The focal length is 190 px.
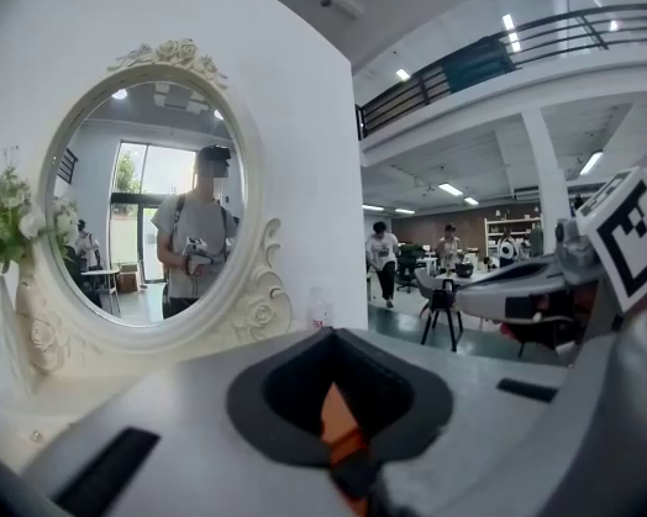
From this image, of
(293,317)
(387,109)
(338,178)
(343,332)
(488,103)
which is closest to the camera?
(343,332)

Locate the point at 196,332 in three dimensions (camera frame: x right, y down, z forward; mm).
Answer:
(-258, 157, 338)

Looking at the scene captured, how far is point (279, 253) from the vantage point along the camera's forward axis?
48.1 centimetres

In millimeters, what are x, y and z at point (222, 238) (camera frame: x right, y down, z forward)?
(-234, -42, 406)

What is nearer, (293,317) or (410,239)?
(293,317)

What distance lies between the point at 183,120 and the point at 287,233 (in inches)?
15.43

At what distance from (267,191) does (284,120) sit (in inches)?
9.24

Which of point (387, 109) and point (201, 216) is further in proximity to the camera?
point (387, 109)

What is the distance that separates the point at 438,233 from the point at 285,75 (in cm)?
517.3

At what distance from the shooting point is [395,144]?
2.356 meters

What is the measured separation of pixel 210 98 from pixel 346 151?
1.593ft

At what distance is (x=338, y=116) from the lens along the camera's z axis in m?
0.601

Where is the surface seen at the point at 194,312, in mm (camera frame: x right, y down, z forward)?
(-263, 116, 342)

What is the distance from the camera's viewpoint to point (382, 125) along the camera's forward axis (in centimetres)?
254.2

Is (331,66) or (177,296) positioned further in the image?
(331,66)

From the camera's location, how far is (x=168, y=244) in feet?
1.115

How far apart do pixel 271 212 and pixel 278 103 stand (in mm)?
338

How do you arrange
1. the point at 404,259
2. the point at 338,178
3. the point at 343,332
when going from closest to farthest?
the point at 343,332, the point at 338,178, the point at 404,259

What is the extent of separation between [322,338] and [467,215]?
227.71 inches

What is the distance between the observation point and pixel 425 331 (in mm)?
1784

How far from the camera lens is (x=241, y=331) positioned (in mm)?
406

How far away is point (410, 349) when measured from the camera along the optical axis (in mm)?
76

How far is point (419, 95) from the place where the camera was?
196.7cm
